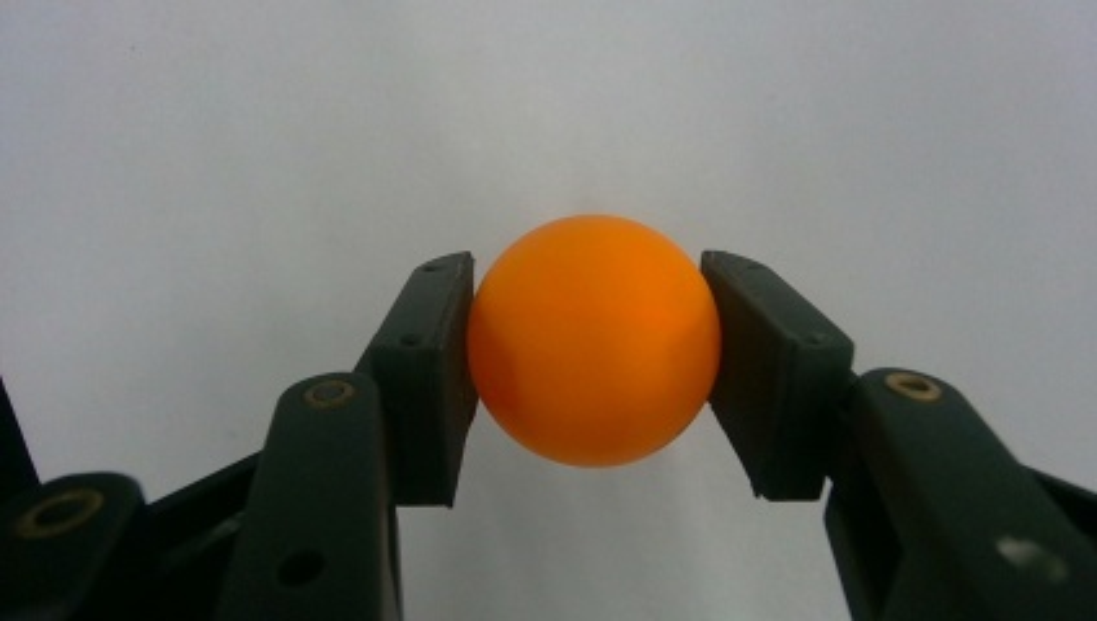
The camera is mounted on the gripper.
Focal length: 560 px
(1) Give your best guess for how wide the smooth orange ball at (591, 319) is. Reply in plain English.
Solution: The true width of the smooth orange ball at (591, 319) is 4.2cm.
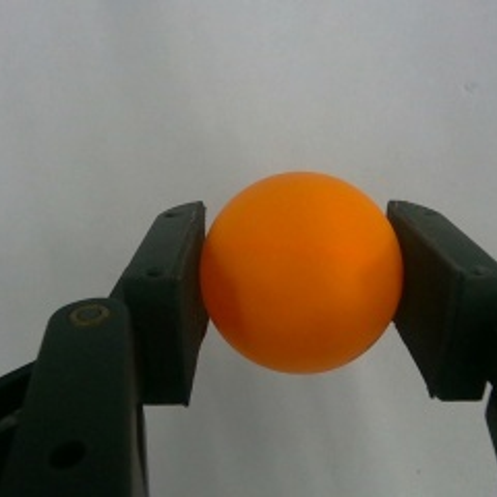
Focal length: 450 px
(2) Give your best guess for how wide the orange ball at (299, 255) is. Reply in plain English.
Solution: The true width of the orange ball at (299, 255) is 4.2cm.
